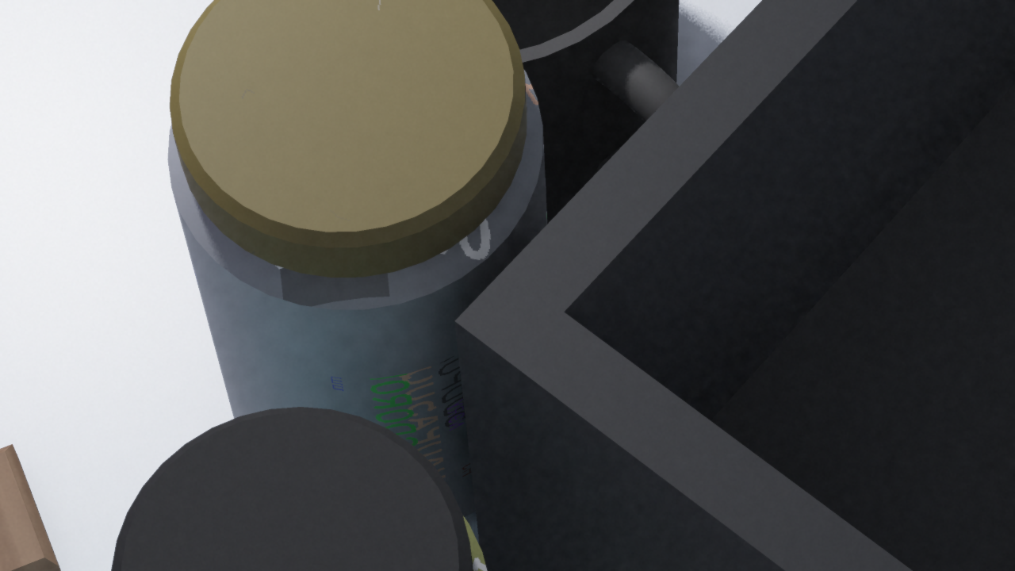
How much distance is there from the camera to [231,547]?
1.628 feet

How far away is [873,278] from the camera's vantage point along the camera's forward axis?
64.7cm

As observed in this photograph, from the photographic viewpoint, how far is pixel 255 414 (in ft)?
1.670

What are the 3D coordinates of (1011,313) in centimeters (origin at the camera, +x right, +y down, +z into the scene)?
(10.8, 0.6, 64.2)

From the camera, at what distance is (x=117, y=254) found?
0.660 metres

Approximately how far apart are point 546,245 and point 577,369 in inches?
0.96

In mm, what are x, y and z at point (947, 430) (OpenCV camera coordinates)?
(92, 30, 630)

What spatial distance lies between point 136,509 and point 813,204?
0.165 metres

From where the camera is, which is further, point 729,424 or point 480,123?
point 729,424

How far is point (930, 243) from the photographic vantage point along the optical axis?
2.135 feet

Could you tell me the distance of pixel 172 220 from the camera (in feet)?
2.176

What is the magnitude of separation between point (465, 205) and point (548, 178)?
11.6 centimetres

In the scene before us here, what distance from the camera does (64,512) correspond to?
2.072 feet

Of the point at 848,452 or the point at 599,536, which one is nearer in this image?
the point at 599,536

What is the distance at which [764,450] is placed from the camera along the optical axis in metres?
0.629

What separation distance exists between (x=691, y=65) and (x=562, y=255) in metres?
0.167

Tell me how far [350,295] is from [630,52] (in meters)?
0.101

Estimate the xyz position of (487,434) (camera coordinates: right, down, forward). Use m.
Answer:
(-0.004, 0.027, 0.547)

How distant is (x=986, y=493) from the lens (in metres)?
0.623

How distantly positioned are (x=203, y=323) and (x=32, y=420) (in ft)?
0.139

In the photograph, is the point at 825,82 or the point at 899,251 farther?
the point at 899,251
